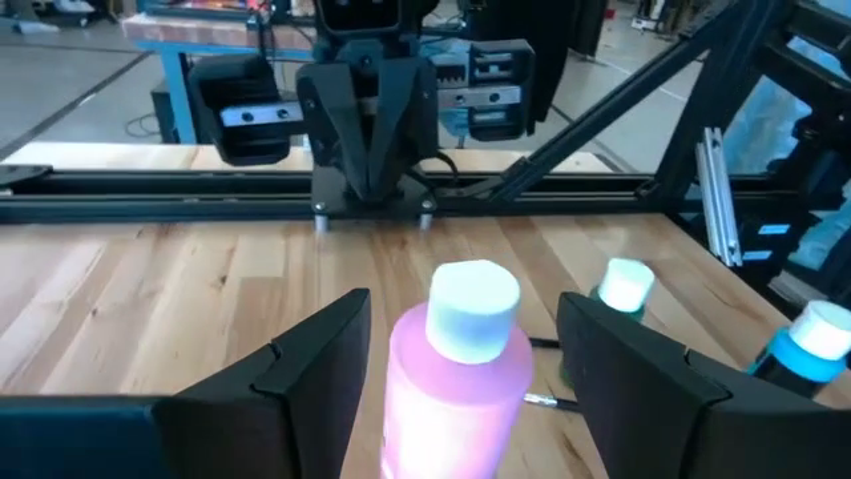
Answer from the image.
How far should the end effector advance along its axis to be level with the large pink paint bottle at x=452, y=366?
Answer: 0.014 metres
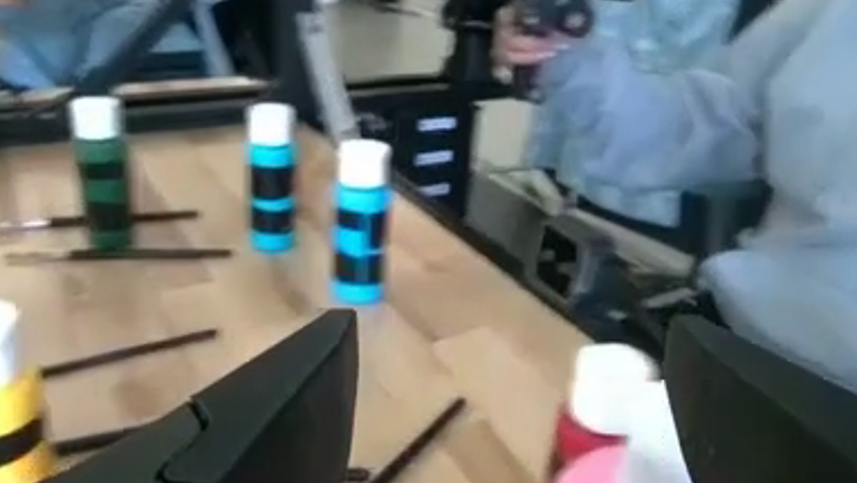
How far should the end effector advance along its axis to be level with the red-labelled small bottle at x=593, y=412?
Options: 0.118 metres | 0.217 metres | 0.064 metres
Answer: 0.118 metres
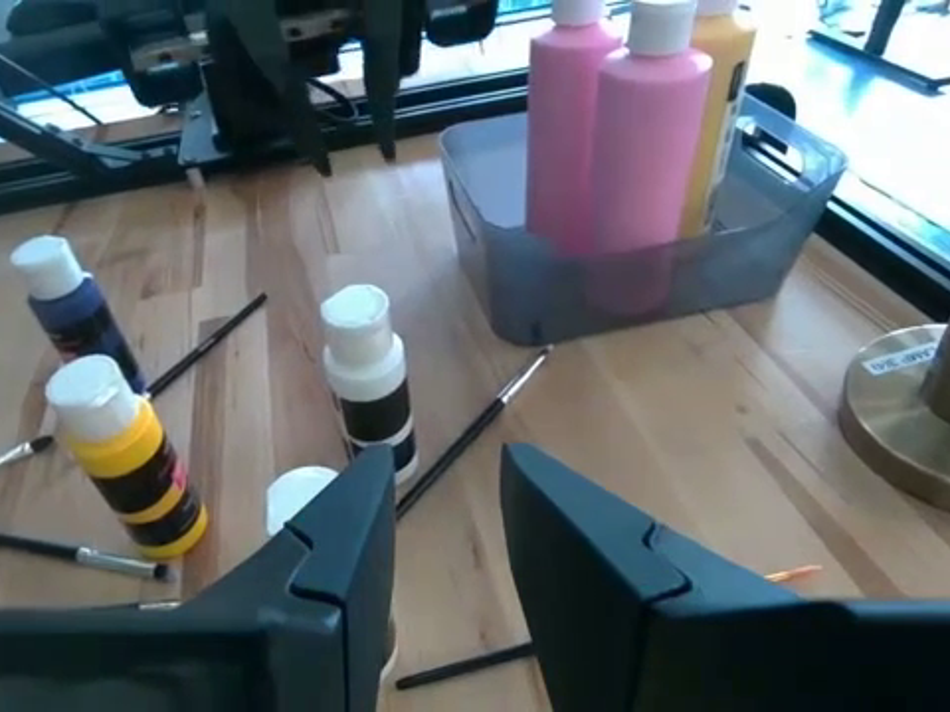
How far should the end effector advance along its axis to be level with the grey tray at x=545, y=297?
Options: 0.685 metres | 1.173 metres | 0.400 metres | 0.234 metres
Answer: 0.234 metres
